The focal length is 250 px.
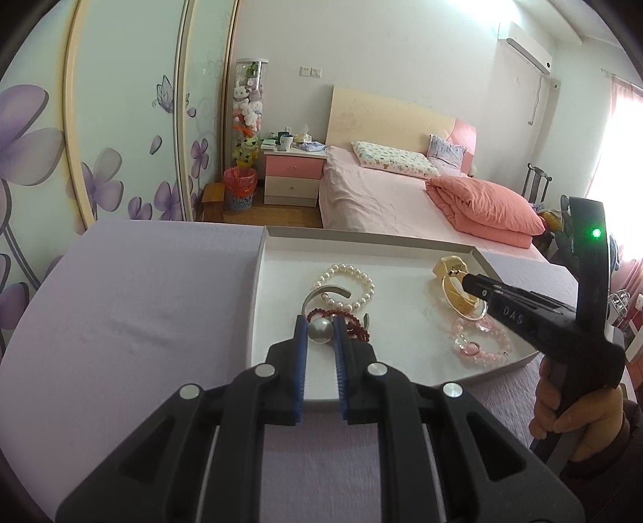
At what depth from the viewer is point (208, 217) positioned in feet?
5.02

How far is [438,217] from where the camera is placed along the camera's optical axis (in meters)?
1.25

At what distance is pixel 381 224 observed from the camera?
106.1cm

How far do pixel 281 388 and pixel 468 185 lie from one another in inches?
58.30

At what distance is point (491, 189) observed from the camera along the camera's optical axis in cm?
114.9

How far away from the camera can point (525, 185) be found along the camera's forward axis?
181.8 cm

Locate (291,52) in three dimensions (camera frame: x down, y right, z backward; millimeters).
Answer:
(-1698, -234, -1442)

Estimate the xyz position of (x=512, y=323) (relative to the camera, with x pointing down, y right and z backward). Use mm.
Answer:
(39, 123, -119)

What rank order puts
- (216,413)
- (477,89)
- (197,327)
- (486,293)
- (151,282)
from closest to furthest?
1. (216,413)
2. (486,293)
3. (197,327)
4. (151,282)
5. (477,89)

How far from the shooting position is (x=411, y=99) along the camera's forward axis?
1.74 meters

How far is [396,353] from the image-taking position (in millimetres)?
219

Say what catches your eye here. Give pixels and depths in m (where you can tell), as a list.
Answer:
- crystal bracelet (482,342)
- tablecloth (140,305): 0.210 m

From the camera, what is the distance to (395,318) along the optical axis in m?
0.25

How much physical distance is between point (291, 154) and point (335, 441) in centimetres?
182.2

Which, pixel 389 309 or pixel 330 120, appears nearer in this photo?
pixel 389 309

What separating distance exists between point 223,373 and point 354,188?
1301 millimetres

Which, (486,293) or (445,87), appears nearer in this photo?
(486,293)

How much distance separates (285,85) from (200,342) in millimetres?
2097
